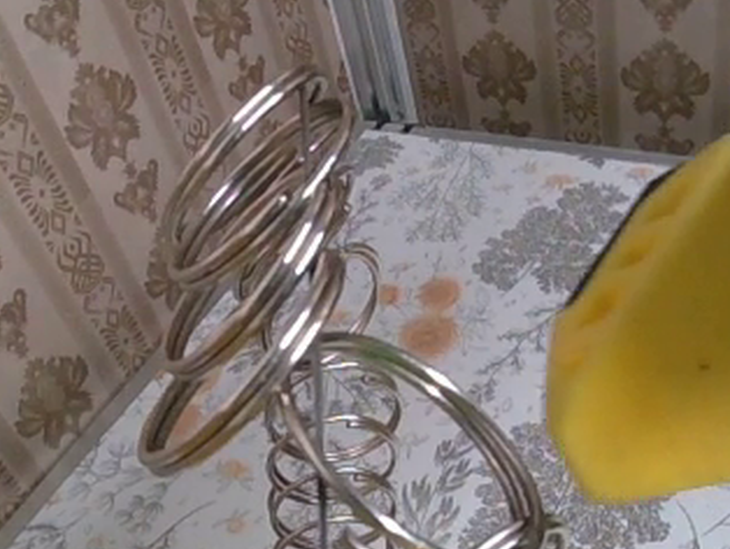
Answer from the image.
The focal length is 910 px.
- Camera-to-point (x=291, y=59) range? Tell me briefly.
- 772 millimeters, roughly.
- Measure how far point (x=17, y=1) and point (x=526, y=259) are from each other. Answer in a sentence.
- That's roughly 370 millimeters.
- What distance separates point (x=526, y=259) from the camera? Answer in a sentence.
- It's about 645 millimeters away.
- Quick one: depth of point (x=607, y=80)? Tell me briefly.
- Looks like 756 millimeters.
